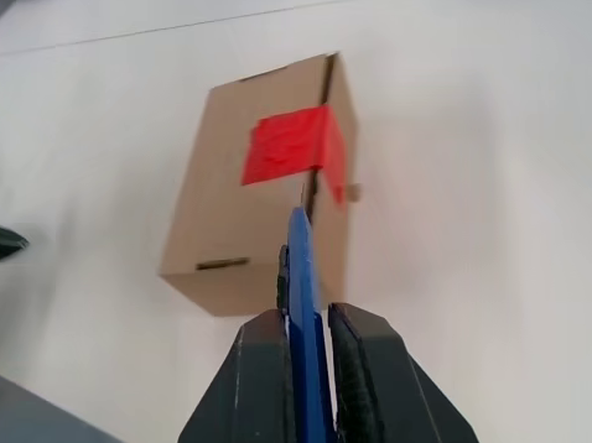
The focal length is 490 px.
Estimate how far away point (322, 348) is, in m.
0.08
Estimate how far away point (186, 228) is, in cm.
27.4
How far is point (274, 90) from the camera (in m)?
0.29
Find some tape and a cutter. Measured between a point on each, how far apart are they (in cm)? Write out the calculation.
Tape: at (294, 142), depth: about 26.5 cm
Cutter: at (304, 282), depth: about 9.4 cm
Difference in the image plane: about 7.5 cm
Depth difference = 26.5 - 9.4 = 17.1 cm
Total distance = sqrt(difference in the image plane^2 + depth difference^2) = sqrt(7.5^2 + 17.1^2) = 18.7 cm
